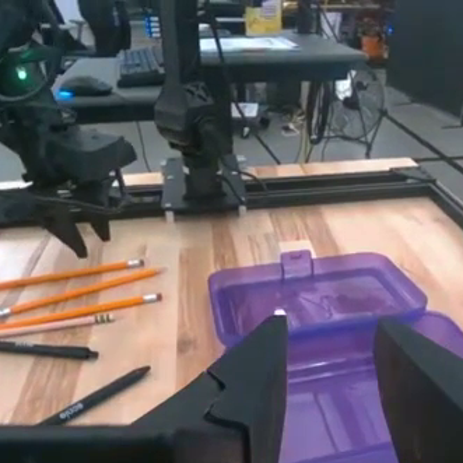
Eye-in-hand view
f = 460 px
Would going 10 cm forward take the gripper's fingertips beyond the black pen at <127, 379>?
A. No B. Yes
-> A
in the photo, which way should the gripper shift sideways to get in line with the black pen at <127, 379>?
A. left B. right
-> A
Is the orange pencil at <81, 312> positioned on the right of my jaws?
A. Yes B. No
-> B
